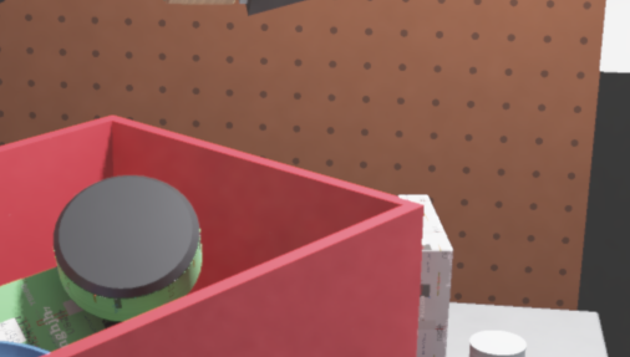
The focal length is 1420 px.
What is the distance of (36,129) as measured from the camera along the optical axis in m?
1.477

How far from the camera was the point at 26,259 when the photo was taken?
92.6 cm

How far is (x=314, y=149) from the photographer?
1456 mm

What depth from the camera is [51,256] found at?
943 millimetres

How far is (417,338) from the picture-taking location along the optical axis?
87.5cm

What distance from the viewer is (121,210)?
2.694 feet

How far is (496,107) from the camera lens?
1424 mm

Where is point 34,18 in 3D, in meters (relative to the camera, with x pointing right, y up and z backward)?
(-0.286, 0.164, -1.439)

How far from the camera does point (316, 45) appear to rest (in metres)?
1.420
